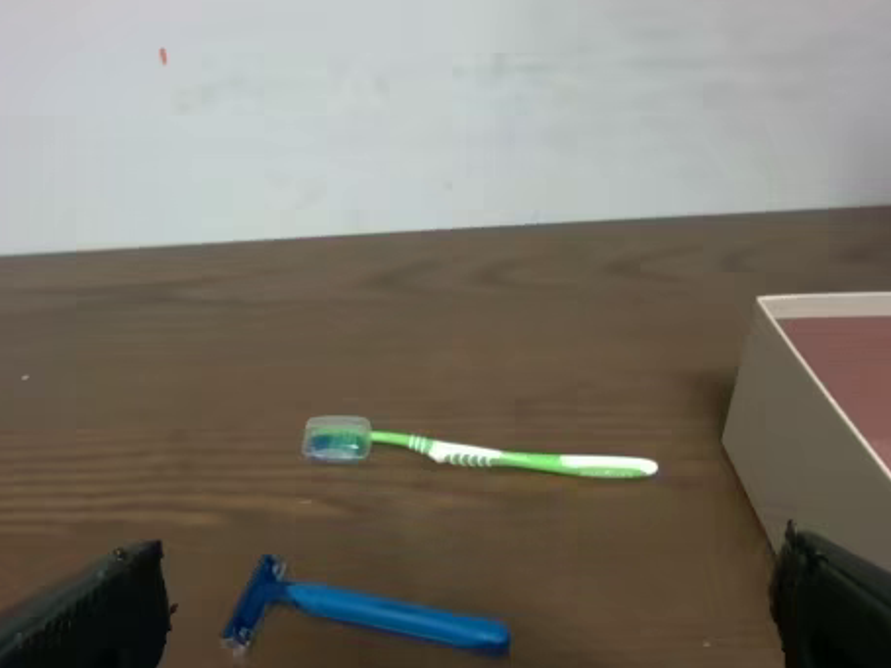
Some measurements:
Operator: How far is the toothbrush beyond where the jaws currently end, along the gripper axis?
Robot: around 21.9 cm
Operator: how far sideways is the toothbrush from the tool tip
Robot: 6.2 cm left
